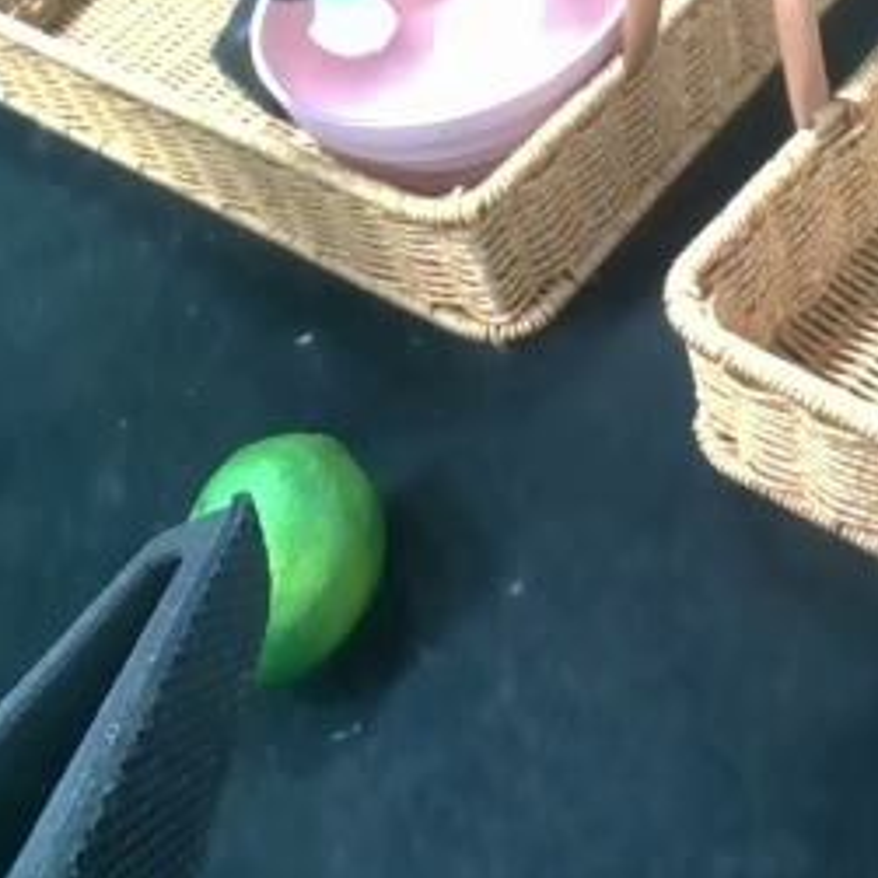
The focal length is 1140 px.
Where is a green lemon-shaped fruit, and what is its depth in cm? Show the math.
Location: (316, 505)
Edge pixels: (260, 441), (339, 642)
Apparent size = √((339 − 260)² + (642 − 441)²) = 216 px
Actual size ≈ 6.8 cm
Depth = focal length × actual size / apparent size = 1140 × 6.8 / 216 = 35.9 cm
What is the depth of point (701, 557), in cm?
36.9
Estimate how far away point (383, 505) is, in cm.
40.9
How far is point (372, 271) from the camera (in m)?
0.45
